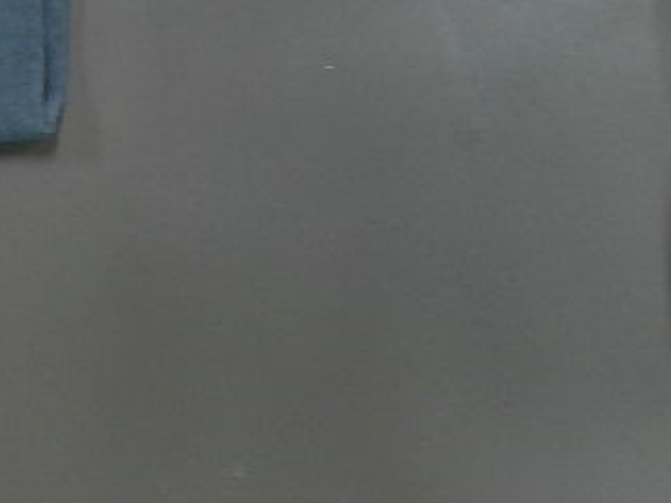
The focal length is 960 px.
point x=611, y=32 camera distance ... 44.0 centimetres
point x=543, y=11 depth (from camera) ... 44.5 centimetres
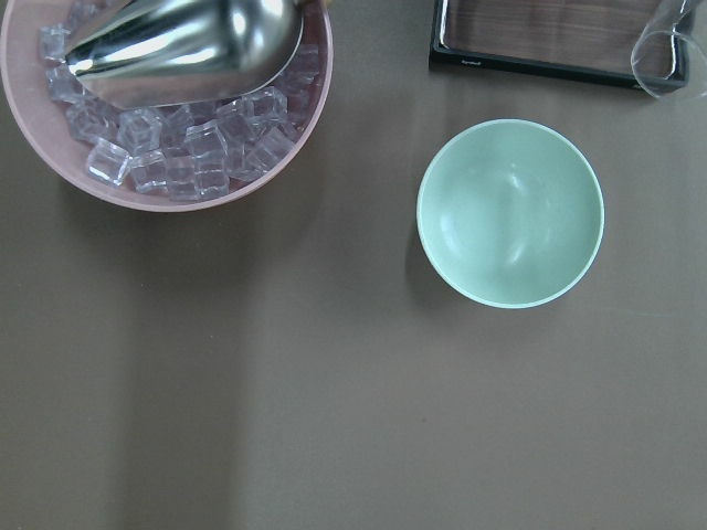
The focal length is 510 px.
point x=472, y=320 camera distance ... 41.0 centimetres
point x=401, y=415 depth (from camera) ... 40.2 centimetres
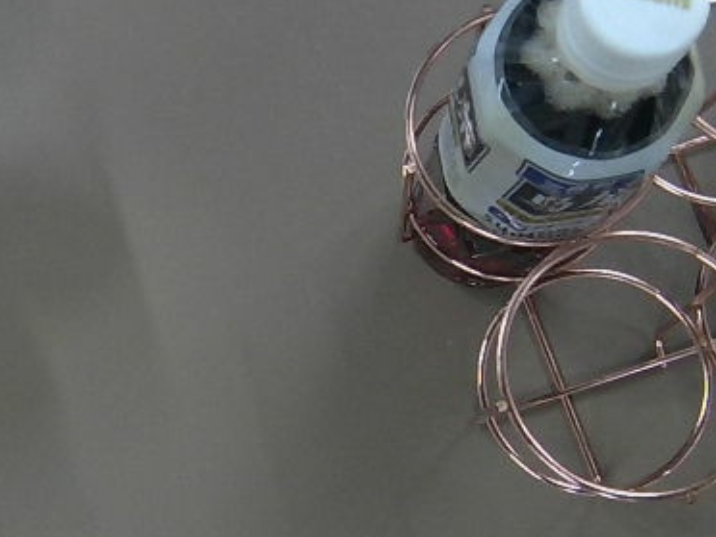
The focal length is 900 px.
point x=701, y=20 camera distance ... 21.2 centimetres
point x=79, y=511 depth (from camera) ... 40.2 centimetres
